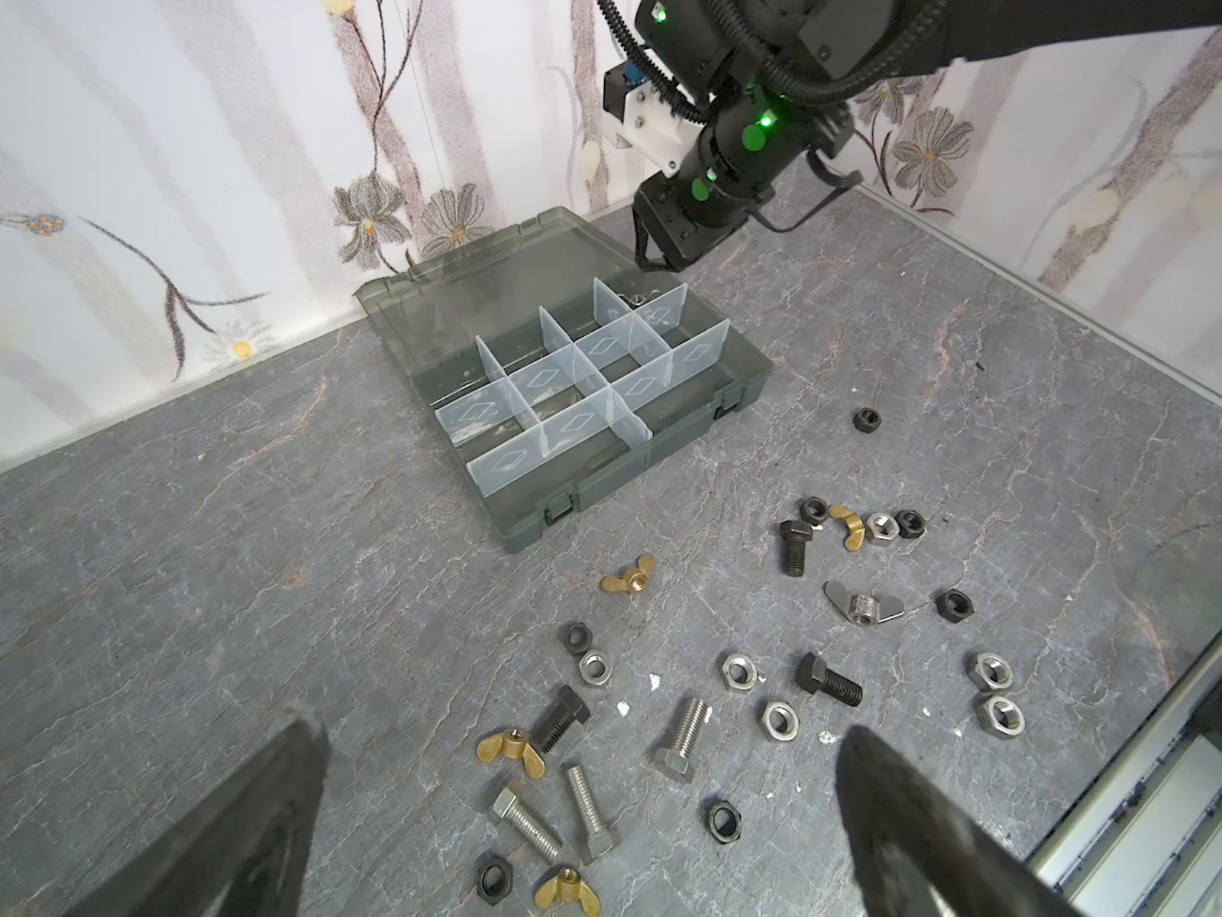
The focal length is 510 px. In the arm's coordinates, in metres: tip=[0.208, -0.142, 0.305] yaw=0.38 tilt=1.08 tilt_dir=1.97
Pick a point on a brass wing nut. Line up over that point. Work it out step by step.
Brass wing nut: at (509, 743)
Going straight down, the gripper lands at: (587, 815)
Offset right in the picture ≈ -0.054 m
Offset up in the picture ≈ 0.040 m
Picture right, in the arm's axes = (cos(yaw), sin(yaw)) = (cos(0.38), sin(0.38)) = (0.929, 0.371)
Picture up, in the arm's axes = (-sin(yaw), cos(yaw)) = (-0.371, 0.929)
Move = offset right × picture right + offset up × picture up = -0.054 × (0.929, 0.371) + 0.040 × (-0.371, 0.929) = (-0.065, 0.017) m
Goal = tip + move = (0.208, -0.142) + (-0.065, 0.017) = (0.143, -0.125) m
Length of the move = √((-0.065)² + 0.017²) = 0.067 m
Already lined up (within 0.02 m)? 0.067 ≥ 0.02, so no
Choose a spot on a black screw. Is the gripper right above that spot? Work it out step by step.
Black screw: at (814, 676)
Going straight down, the gripper lands at: (587, 815)
Offset right in the picture ≈ 0.164 m
Offset up in the picture ≈ 0.076 m
Picture right, in the arm's axes = (cos(yaw), sin(yaw)) = (cos(0.38), sin(0.38)) = (0.929, 0.371)
Picture up, in the arm's axes = (-sin(yaw), cos(yaw)) = (-0.371, 0.929)
Move = offset right × picture right + offset up × picture up = 0.164 × (0.929, 0.371) + 0.076 × (-0.371, 0.929) = (0.124, 0.131) m
Goal = tip + move = (0.208, -0.142) + (0.124, 0.131) = (0.332, -0.011) m
Length of the move = √(0.124² + 0.131²) = 0.180 m
Lined up (within 0.02 m)? 0.180 ≥ 0.02, so no
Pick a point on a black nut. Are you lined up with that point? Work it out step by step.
Black nut: at (956, 606)
Going straight down, the gripper lands at: (587, 815)
Offset right in the picture ≈ 0.296 m
Offset up in the picture ≈ 0.127 m
Picture right, in the arm's axes = (cos(yaw), sin(yaw)) = (cos(0.38), sin(0.38)) = (0.929, 0.371)
Picture up, in the arm's axes = (-sin(yaw), cos(yaw)) = (-0.371, 0.929)
Move = offset right × picture right + offset up × picture up = 0.296 × (0.929, 0.371) + 0.127 × (-0.371, 0.929) = (0.228, 0.228) m
Goal = tip + move = (0.208, -0.142) + (0.228, 0.228) = (0.436, 0.086) m
Length of the move = √(0.228² + 0.228²) = 0.322 m
Lined up (within 0.02 m)? 0.322 ≥ 0.02, so no
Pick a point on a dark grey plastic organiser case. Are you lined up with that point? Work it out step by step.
Dark grey plastic organiser case: at (570, 361)
Going straight down, the gripper lands at: (587, 815)
Offset right in the picture ≈ -0.010 m
Offset up in the picture ≈ 0.347 m
Picture right, in the arm's axes = (cos(yaw), sin(yaw)) = (cos(0.38), sin(0.38)) = (0.929, 0.371)
Picture up, in the arm's axes = (-sin(yaw), cos(yaw)) = (-0.371, 0.929)
Move = offset right × picture right + offset up × picture up = -0.010 × (0.929, 0.371) + 0.347 × (-0.371, 0.929) = (-0.138, 0.319) m
Goal = tip + move = (0.208, -0.142) + (-0.138, 0.319) = (0.070, 0.177) m
Length of the move = √((-0.138)² + 0.319²) = 0.348 m
Lined up (within 0.02 m)? 0.348 ≥ 0.02, so no
